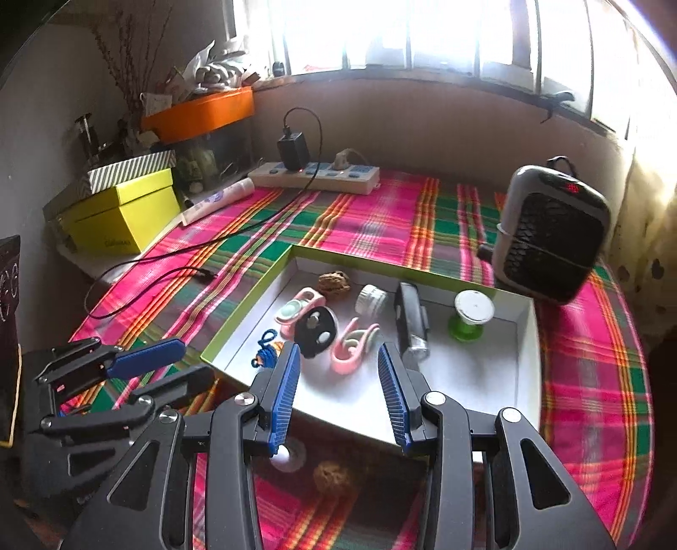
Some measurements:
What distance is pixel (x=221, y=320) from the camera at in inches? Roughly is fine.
9 inches
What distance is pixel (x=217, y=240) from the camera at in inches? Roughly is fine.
13 inches
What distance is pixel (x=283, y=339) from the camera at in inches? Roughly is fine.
9 inches
